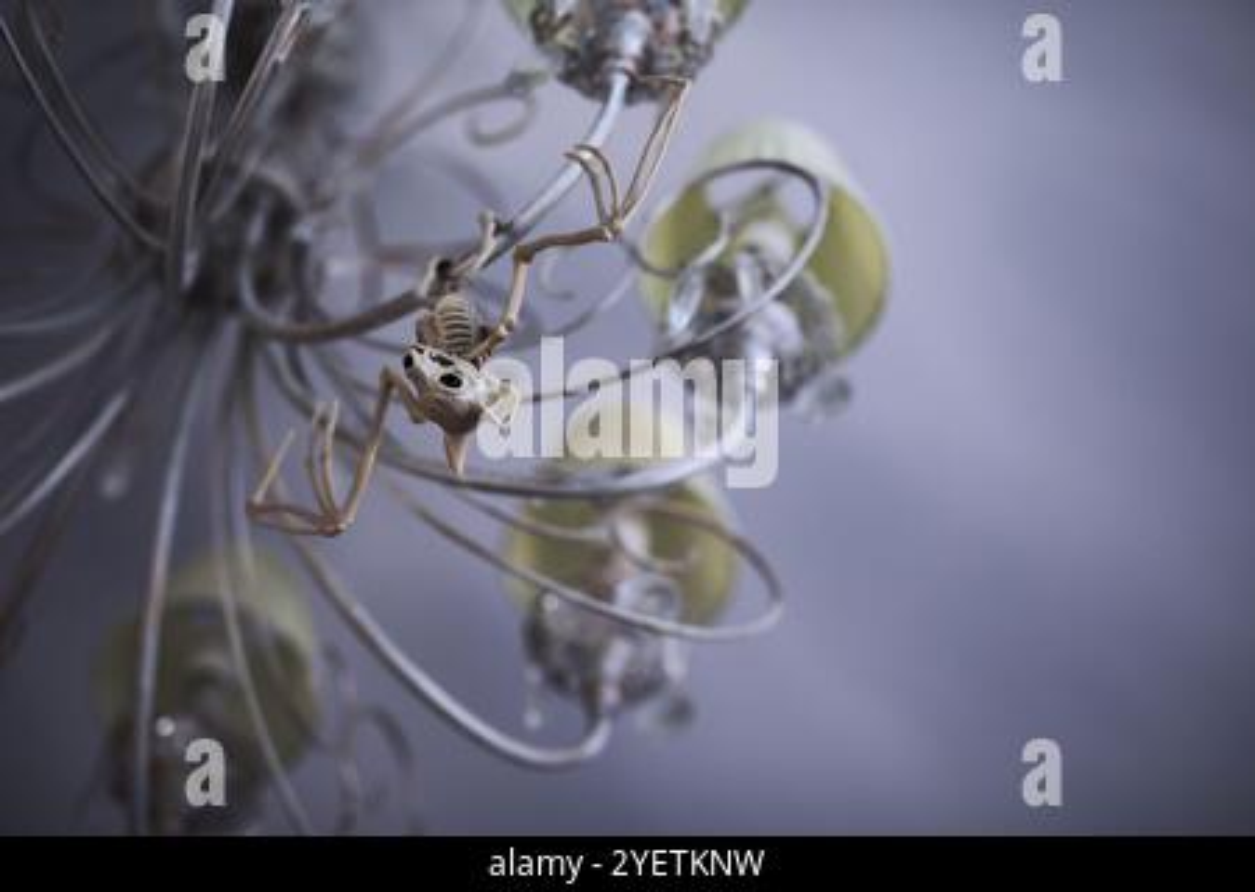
the hanging skeleton figurine at [461, 344] depth (from camera) ... 33 inches.
